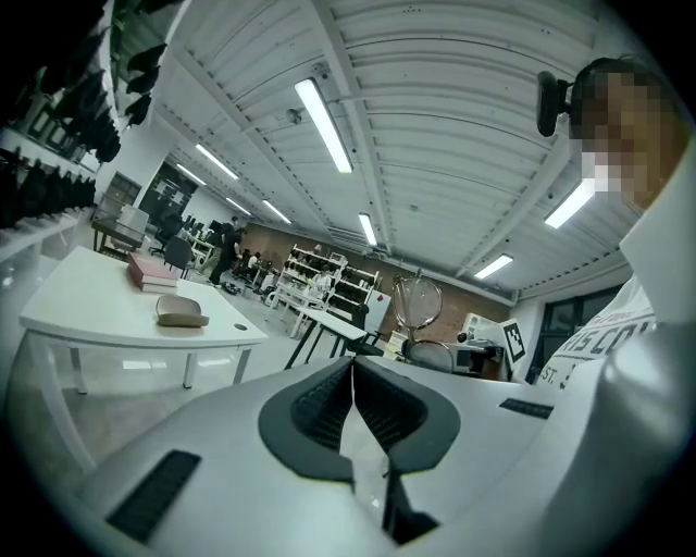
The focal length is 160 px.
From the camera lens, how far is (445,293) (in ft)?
13.096

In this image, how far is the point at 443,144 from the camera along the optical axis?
1328 mm

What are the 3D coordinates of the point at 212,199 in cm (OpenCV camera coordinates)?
(-422.4, -238.3, 395.3)

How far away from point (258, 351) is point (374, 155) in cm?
287.4

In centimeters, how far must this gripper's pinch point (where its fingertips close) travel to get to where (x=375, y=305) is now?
404.0

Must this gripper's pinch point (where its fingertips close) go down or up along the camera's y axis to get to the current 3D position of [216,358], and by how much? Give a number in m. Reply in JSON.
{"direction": "down", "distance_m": 0.759}

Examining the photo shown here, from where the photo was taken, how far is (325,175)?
2738mm

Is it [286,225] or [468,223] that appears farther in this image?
[286,225]

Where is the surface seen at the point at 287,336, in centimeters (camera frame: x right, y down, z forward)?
(-106.5, 105.1, 266.4)

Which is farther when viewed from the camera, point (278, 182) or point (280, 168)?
point (278, 182)

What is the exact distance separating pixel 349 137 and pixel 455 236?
2525mm

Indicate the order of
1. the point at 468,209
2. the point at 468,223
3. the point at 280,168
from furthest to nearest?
the point at 280,168 → the point at 468,223 → the point at 468,209

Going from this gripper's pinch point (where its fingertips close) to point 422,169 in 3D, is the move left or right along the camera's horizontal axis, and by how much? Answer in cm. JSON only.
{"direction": "right", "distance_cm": 93.7}

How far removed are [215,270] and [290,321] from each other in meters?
1.975

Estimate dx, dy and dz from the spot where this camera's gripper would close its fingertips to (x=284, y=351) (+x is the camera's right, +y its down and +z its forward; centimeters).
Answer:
(-92.0, 101.7, 200.6)

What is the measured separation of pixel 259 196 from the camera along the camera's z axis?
4.190 m

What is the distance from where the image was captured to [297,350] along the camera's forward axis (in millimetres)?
1686

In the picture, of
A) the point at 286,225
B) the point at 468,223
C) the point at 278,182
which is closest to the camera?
the point at 468,223

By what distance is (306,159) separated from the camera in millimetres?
2460

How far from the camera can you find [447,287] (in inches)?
158.29

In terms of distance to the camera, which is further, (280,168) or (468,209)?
(280,168)

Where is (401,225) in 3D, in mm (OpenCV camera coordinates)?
(1136, -1091, 3359)

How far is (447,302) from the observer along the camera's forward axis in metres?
3.904

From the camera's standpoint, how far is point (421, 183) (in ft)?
6.664

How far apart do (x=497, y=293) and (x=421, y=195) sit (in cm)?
344.5

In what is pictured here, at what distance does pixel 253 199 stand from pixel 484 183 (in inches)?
213.23

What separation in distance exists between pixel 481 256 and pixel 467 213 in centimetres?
98.8
